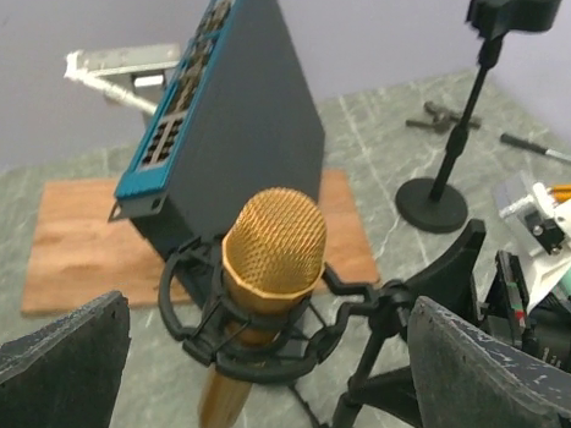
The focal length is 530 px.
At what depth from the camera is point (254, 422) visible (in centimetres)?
55.0

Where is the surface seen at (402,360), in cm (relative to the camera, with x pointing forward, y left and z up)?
(61.6, -13.9, -17.3)

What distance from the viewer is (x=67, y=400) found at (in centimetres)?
10.5

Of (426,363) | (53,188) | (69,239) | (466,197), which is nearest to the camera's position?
(426,363)

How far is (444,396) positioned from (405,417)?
10.79 inches

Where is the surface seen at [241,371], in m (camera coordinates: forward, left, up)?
(0.262, 0.022, -0.079)

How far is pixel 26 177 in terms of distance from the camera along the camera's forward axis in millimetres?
771

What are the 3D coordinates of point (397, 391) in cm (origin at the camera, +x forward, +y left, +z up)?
(34.9, -7.6, -12.0)

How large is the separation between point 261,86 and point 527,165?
536 mm

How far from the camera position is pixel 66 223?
2.322 ft

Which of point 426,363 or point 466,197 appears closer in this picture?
point 426,363

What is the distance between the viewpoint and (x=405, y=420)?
1.187 feet

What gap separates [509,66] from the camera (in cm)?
107.1

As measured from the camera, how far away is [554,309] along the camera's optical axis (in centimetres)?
33.7

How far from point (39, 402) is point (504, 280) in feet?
1.008

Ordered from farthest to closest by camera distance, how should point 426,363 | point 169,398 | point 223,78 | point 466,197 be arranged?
1. point 466,197
2. point 169,398
3. point 223,78
4. point 426,363

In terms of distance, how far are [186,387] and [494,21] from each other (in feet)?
1.693

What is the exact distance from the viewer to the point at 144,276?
655 mm

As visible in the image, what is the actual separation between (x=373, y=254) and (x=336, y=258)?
0.193 feet

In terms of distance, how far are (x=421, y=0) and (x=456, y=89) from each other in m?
0.196

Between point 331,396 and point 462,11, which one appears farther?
point 462,11

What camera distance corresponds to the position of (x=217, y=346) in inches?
10.16

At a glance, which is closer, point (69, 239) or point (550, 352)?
point (550, 352)
